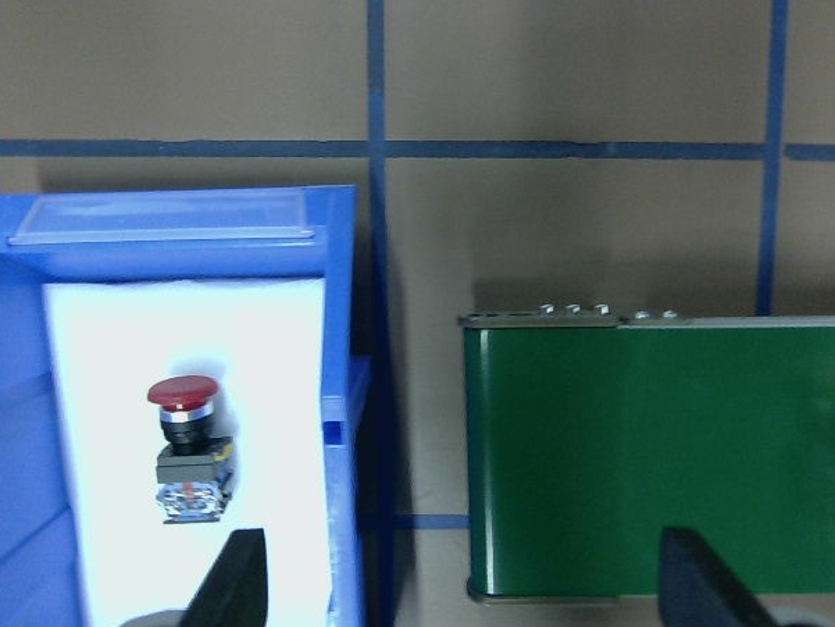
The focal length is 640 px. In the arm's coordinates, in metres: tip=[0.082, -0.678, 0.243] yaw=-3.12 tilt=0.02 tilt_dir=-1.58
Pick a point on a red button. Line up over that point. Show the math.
Red button: at (179, 394)
Going straight down, the gripper lands at: (441, 365)
Error right in the image ≈ -0.142 m
Error up in the image ≈ -0.001 m
Image right, in the arm's axes = (cos(yaw), sin(yaw)) = (cos(-3.12), sin(-3.12)) = (-1.000, -0.022)
Image up, in the arm's axes = (-sin(yaw), cos(yaw)) = (0.022, -1.000)
Move = error right · image right + error up · image up = -0.142 · (-1.000, -0.022) + (-0.001) · (0.022, -1.000) = (0.142, 0.004) m
Goal = tip + move = (0.082, -0.678) + (0.142, 0.004) = (0.224, -0.674) m
Length of the move = √(0.142² + 0.004²) = 0.142 m
Lined up before the move (within 0.02 m)? 0.142 ≥ 0.02, so no
